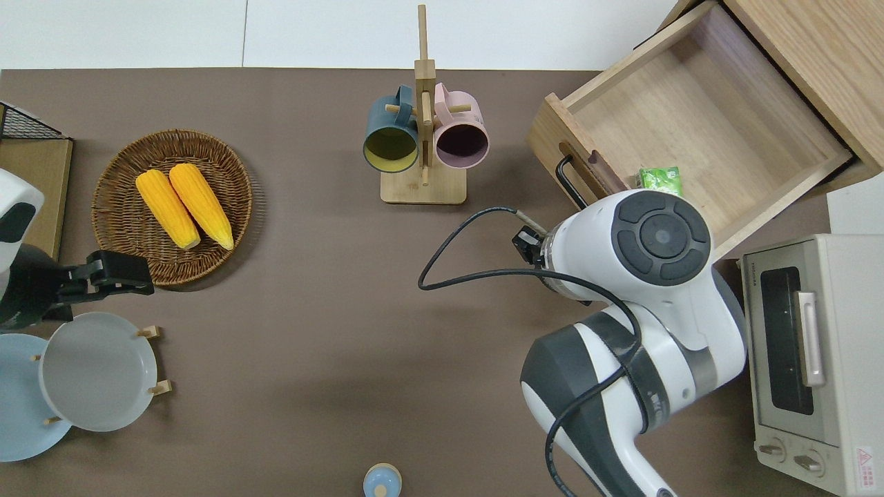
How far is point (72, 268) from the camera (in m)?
0.426
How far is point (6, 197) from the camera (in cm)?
34.0
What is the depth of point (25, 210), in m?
0.350
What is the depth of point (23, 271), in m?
0.374
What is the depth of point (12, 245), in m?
0.350
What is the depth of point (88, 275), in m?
0.425
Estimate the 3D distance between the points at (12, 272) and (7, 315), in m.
0.036
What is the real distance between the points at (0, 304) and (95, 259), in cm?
7.6
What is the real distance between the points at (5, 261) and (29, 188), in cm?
5.6
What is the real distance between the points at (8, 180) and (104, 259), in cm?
10.1
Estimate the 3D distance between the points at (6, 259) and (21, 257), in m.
0.034
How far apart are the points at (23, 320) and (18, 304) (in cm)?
2.3
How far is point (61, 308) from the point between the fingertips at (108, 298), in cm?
4.4
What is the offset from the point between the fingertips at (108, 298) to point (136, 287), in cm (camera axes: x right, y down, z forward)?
5.6, -1.5, -3.9
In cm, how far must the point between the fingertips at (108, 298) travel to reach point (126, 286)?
7.2
